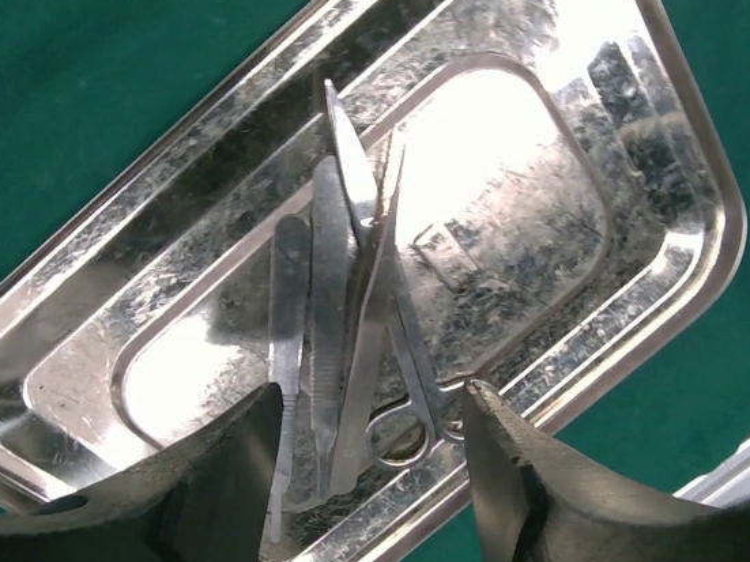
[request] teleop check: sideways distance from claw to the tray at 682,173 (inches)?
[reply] That's 4.2 in right.
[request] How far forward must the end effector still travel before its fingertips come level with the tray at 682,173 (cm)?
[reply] 7.3 cm forward.
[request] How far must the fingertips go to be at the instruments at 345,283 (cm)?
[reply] I estimate 3.8 cm.
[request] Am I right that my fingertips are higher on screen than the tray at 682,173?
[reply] No.
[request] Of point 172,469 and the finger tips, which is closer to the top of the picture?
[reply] The finger tips are nearer the top of the picture than point 172,469.
